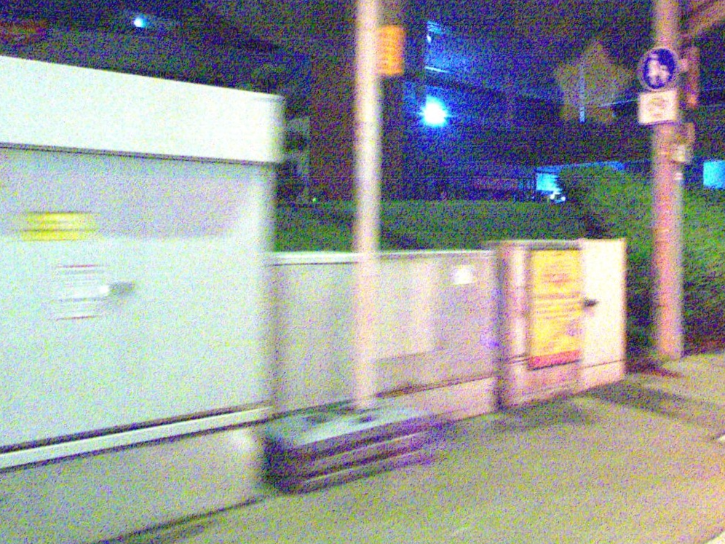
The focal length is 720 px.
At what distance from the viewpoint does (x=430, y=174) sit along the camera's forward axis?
48.9 m

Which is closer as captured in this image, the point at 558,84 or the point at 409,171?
the point at 409,171

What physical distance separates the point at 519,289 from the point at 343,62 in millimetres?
41992

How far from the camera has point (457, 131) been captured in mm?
49336

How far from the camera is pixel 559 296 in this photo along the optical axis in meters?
5.47

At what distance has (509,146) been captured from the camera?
5237 cm

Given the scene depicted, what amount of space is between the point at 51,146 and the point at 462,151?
44894mm

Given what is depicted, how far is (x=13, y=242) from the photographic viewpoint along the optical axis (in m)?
2.98

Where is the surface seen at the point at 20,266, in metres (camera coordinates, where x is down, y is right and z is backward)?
(-0.03, -1.31, -2.99)

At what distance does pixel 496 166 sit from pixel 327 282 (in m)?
45.8

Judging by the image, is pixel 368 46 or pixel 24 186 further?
pixel 368 46

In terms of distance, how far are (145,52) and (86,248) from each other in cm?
4959

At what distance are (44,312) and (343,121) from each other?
43.3m

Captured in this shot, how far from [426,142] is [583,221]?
118 ft

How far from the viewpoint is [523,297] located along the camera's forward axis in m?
5.26

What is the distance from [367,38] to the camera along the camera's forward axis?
13.1 ft

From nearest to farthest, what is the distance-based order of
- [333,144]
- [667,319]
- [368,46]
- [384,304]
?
[368,46]
[384,304]
[667,319]
[333,144]

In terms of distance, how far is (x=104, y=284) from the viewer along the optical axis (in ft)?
10.5

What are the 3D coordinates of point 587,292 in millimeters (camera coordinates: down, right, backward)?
(165, 1822, -5710)

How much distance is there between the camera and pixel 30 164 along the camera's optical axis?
3.01m

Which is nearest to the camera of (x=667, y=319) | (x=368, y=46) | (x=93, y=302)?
(x=93, y=302)

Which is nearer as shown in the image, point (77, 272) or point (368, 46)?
point (77, 272)

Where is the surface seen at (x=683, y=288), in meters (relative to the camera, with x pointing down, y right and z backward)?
(0.18, 3.46, -7.45)
